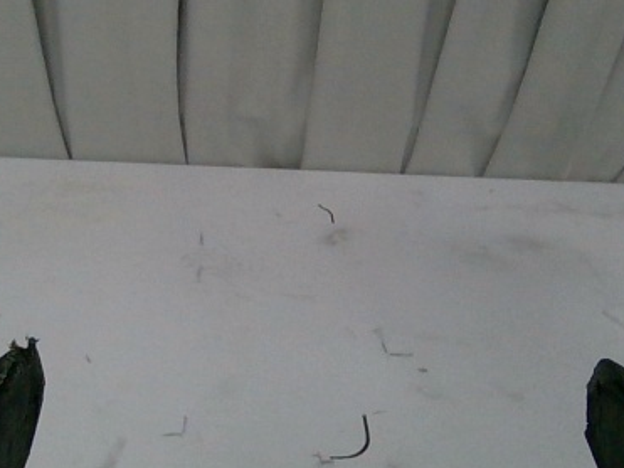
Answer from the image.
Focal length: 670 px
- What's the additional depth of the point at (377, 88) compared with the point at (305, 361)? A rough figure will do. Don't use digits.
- seventeen centimetres
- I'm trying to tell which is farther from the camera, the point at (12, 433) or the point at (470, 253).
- the point at (470, 253)
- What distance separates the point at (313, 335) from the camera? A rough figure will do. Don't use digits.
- forty-nine centimetres
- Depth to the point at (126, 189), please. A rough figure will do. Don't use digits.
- sixty-four centimetres
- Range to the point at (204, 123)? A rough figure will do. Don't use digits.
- sixty-six centimetres
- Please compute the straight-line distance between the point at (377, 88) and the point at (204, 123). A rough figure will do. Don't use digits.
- seventeen centimetres
